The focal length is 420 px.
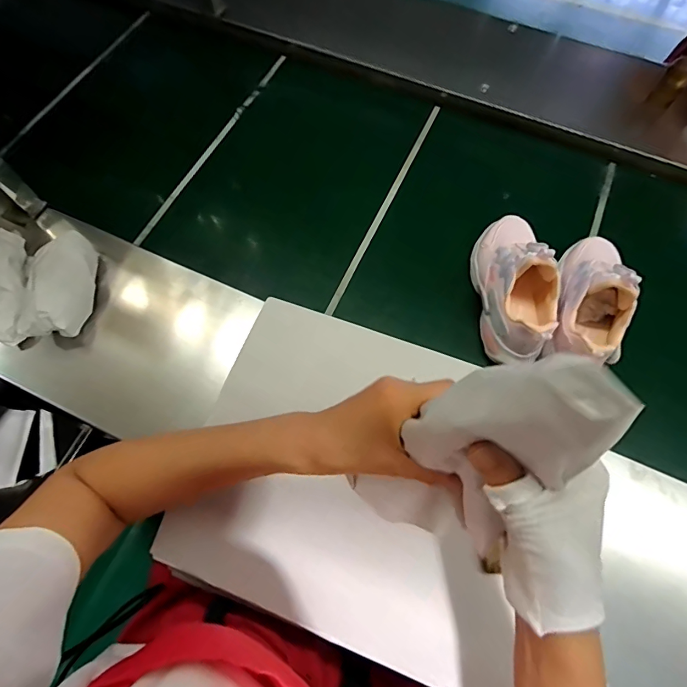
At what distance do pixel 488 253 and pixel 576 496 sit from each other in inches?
16.43

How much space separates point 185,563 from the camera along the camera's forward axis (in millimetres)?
407

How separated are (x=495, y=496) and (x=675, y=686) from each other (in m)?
0.42

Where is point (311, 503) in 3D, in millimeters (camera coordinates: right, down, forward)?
(-32, 157, 420)

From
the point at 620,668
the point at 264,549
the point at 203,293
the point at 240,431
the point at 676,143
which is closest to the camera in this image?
the point at 240,431

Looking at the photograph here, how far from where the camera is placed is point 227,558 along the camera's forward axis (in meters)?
0.41

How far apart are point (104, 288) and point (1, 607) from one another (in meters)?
0.44

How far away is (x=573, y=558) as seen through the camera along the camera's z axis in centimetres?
23.6

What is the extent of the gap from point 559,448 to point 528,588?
0.10 m

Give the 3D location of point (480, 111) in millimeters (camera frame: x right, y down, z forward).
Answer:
(249, -423, 761)

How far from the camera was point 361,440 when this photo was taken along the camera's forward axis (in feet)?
0.98

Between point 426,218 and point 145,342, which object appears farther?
point 145,342

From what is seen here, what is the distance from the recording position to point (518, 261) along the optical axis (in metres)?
0.52

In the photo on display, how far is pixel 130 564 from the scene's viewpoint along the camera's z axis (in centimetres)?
57.4

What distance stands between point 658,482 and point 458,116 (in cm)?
63.6

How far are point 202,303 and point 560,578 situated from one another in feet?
4.01

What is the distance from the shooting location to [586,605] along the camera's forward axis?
23.6 cm

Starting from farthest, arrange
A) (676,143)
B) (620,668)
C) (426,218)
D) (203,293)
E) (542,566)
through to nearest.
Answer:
(203,293) → (676,143) → (426,218) → (620,668) → (542,566)

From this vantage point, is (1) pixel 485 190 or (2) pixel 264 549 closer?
(2) pixel 264 549

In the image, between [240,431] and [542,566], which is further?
[240,431]

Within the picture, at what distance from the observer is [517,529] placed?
23.6 cm

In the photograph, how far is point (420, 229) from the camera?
0.67 meters

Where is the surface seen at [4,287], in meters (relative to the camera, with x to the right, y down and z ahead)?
(-0.417, -0.069, 0.507)
